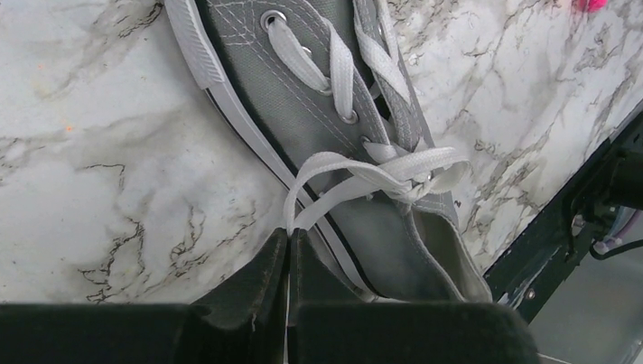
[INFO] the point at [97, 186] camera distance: 155 millimetres.
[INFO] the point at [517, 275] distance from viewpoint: 396 millimetres.
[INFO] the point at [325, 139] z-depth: 167 millimetres.
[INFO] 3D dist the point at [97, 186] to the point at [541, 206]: 392 millimetres.
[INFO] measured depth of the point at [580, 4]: 347 millimetres.
